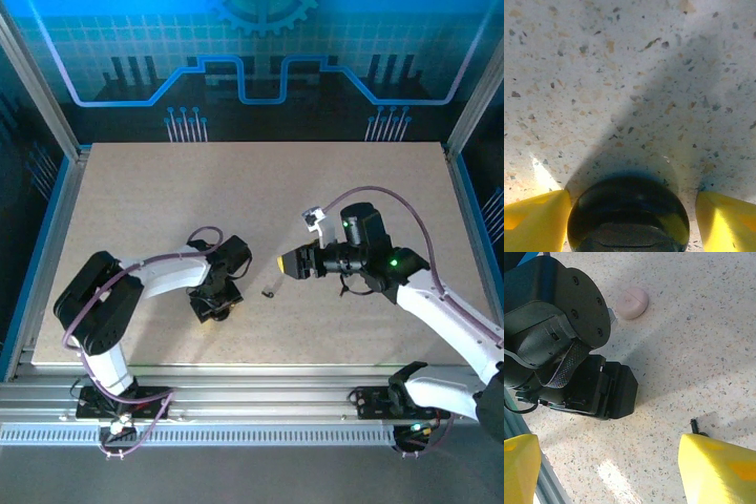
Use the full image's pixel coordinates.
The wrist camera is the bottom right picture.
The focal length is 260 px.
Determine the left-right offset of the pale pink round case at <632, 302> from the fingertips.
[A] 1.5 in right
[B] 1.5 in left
A
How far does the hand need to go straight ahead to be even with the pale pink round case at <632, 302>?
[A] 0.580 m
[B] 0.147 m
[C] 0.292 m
C
